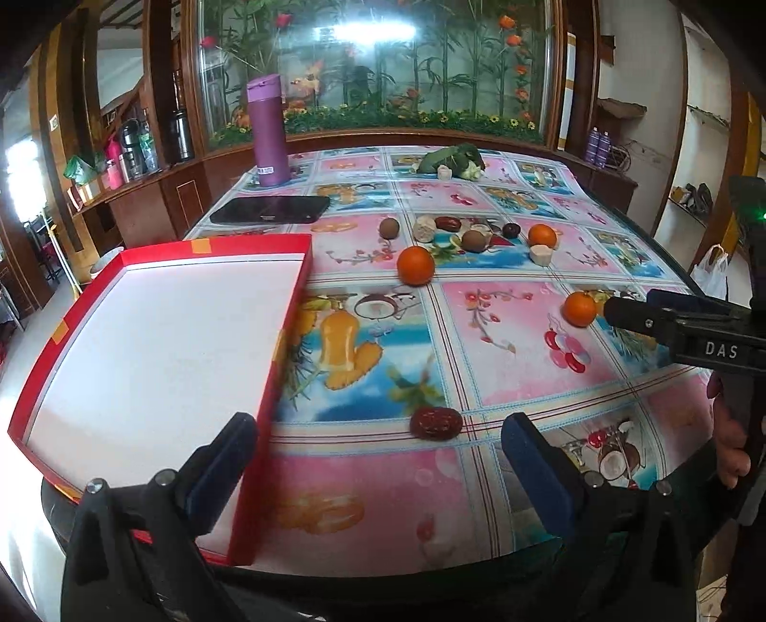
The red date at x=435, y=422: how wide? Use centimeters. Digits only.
1.8
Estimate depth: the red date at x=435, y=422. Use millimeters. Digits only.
148
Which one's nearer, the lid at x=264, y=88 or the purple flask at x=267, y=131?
lid
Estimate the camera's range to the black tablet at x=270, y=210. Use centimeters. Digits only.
35.9
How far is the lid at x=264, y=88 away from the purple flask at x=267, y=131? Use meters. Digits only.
0.086
